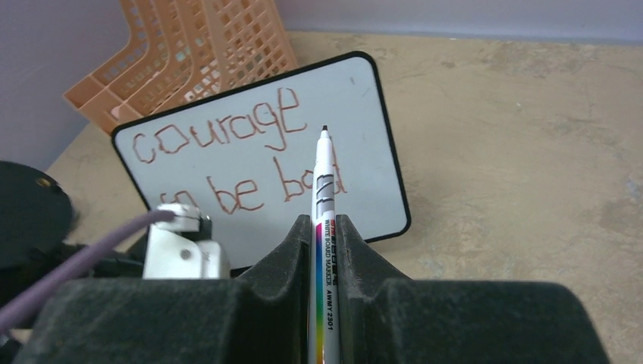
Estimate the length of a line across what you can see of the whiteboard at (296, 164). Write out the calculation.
Real size ~ 29.2 cm
Endpoints: (146, 205), (392, 139)
Size in the image = sqrt((392 - 146)**2 + (205 - 139)**2) = 255 px
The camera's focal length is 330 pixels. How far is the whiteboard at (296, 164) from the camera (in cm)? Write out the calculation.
Depth = focal length * real size / size in the image = 330 * 29.2 / 255 = 37.8 cm
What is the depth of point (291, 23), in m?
0.714
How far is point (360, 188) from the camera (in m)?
0.366
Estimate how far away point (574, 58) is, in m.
0.498
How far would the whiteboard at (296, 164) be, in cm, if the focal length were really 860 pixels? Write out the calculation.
Depth = focal length * real size / size in the image = 860 * 29.2 / 255 = 98.5 cm
